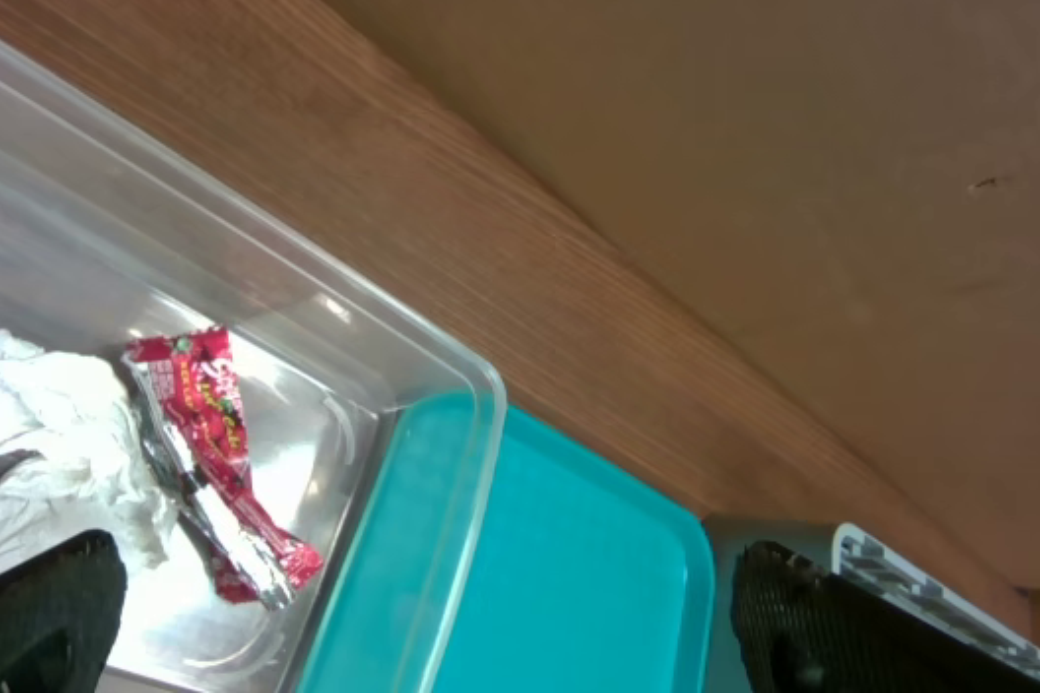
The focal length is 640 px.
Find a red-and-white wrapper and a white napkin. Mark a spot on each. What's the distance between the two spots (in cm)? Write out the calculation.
Red-and-white wrapper: pixel (264, 564), depth ~ 28.1 cm
White napkin: pixel (46, 408), depth ~ 26.9 cm
Difference in the image plane ~ 11.3 cm
Depth difference = 28.1 - 26.9 = 1.2 cm
Straight-line distance = sqrt(difference in the image plane**2 + depth difference**2) = sqrt(11.3**2 + 1.2**2) = 11.4 cm
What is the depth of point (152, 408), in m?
0.28
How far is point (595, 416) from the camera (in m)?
0.48
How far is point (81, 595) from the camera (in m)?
0.08
